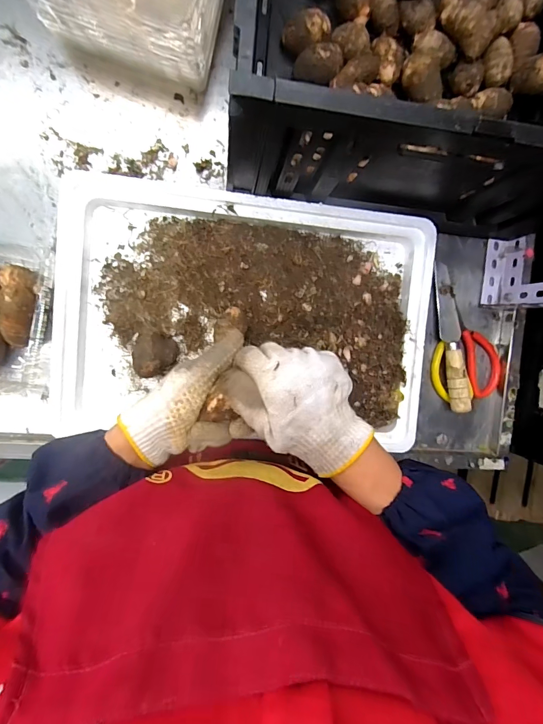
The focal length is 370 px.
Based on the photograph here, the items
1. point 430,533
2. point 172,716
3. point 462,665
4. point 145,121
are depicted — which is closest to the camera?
point 172,716

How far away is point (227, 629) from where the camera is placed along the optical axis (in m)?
0.18

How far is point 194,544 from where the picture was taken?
21.9 centimetres

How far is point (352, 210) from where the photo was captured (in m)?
0.45

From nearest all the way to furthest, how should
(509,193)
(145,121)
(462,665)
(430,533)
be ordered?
(462,665), (430,533), (509,193), (145,121)

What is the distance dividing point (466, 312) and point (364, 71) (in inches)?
13.07

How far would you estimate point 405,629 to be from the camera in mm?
202

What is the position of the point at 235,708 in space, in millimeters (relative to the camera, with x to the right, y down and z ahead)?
(-15, 147, 157)

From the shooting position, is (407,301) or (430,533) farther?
(407,301)

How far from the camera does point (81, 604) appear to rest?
18.4cm

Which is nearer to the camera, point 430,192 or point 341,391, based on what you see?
point 341,391

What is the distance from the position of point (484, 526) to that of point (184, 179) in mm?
495

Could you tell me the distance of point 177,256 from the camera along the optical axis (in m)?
0.45

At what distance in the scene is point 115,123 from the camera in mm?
450

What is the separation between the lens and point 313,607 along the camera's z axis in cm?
19.2

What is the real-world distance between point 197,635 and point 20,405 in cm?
39.2

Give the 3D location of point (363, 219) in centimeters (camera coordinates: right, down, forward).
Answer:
(11.2, -17.4, 45.2)

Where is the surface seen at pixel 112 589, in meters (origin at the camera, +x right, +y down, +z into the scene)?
(-0.082, 0.118, 0.192)

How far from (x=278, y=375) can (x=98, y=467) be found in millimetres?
163

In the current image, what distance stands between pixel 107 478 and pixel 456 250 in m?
0.52

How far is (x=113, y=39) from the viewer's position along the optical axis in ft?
1.33

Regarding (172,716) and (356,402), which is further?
(356,402)

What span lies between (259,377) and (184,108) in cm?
38.2
